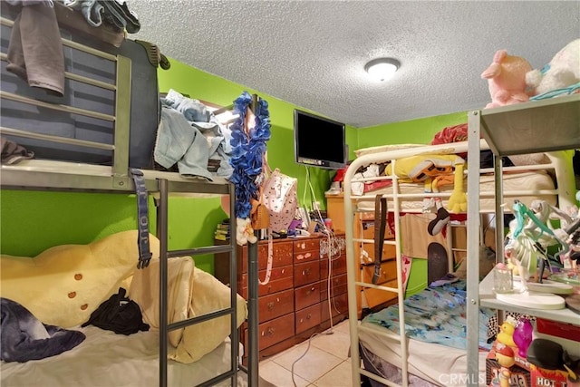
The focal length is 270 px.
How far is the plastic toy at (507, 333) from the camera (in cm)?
96.0
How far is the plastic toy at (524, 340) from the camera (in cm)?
91.7
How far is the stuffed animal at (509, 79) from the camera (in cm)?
105.3
